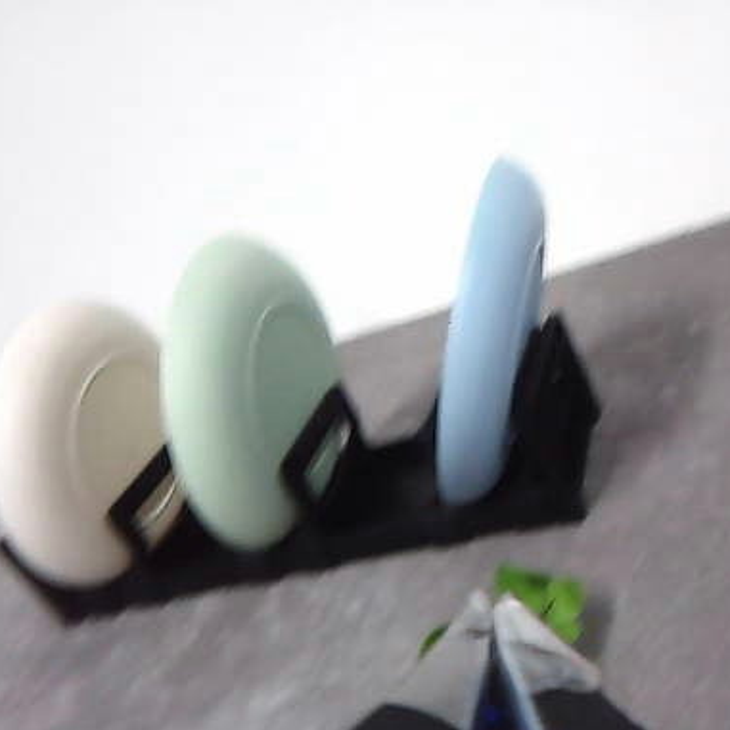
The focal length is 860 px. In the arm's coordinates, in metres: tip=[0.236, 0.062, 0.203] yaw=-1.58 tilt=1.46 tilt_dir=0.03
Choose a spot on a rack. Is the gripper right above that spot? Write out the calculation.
Rack: pixel (326, 522)
Going straight down, the gripper lands: below the picture
Gap right in the picture ≈ -0.168 m
Gap up in the picture ≈ 0.358 m
Picture right, in the arm's axes = (cos(yaw), sin(yaw)) = (cos(-1.58), sin(-1.58)) = (-0.009, -1.000)
Picture up, in the arm's axes = (-sin(yaw), cos(yaw)) = (1.000, -0.009)
Move = gap right × picture right + gap up × picture up = -0.168 × (-0.009, -1.000) + 0.358 × (1.000, -0.009) = (0.360, 0.165) m
Goal = tip + move = (0.236, 0.062) + (0.360, 0.165) = (0.596, 0.227) m
Distance to move = √(0.360² + 0.165²) = 0.396 m
Lined up (within 0.02 m)? 0.396 ≥ 0.02, so no
